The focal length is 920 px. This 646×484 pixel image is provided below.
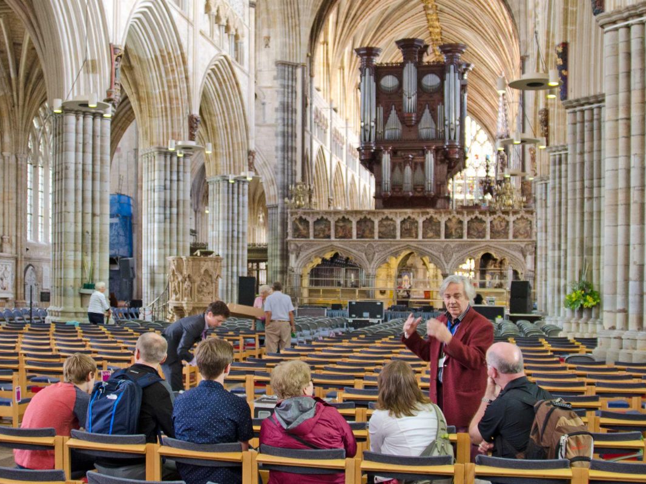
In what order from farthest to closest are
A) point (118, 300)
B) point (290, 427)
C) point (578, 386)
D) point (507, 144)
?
point (118, 300) > point (507, 144) > point (578, 386) > point (290, 427)

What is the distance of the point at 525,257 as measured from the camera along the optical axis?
36848mm

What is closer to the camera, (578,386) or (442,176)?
(578,386)

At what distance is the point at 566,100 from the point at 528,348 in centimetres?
843

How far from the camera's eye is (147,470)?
14.5 ft

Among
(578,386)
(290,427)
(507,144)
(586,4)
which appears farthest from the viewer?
(507,144)

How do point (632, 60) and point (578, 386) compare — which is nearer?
point (578, 386)

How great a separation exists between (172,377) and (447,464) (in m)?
3.96

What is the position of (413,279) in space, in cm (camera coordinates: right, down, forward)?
(411, 172, 4214)

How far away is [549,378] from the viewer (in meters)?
8.30

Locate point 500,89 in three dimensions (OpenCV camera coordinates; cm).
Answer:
(443, -382, 2325)

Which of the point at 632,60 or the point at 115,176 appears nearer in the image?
the point at 632,60

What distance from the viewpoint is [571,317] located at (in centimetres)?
1906

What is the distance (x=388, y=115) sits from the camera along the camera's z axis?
1703 inches

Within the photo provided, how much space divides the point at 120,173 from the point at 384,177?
39.0 ft

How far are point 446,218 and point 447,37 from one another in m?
28.0

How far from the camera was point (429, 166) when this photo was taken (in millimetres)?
41707

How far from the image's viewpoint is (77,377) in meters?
5.14

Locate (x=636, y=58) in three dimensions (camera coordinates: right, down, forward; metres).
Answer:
(4.33, -2.55, 13.00)

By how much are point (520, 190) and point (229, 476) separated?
49384mm

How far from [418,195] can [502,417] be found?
3739 cm

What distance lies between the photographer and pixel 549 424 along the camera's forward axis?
414cm

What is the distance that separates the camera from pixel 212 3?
31.1 m
